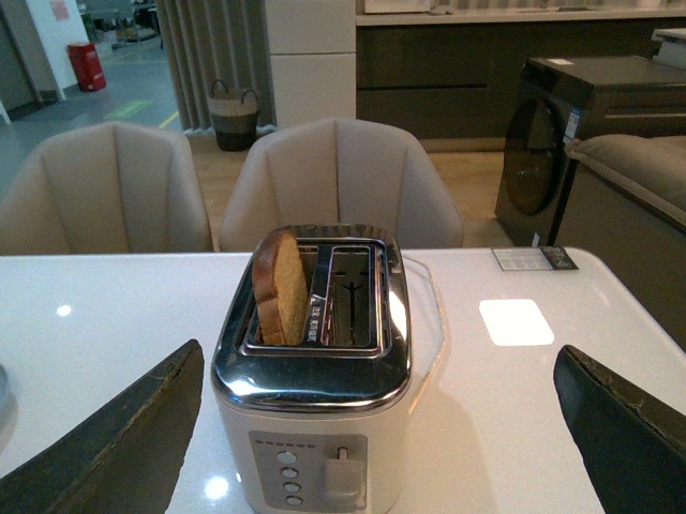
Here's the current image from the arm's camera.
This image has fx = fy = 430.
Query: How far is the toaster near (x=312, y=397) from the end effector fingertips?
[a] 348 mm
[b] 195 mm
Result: b
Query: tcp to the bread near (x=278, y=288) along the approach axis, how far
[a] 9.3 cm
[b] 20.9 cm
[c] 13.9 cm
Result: b
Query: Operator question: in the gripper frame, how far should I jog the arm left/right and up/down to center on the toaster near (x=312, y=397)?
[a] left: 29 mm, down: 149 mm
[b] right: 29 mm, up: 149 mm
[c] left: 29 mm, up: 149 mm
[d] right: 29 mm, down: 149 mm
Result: a
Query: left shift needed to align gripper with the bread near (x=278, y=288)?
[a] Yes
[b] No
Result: a
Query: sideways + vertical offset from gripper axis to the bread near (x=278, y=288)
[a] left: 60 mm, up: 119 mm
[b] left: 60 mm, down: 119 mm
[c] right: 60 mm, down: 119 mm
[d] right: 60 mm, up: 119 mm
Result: b
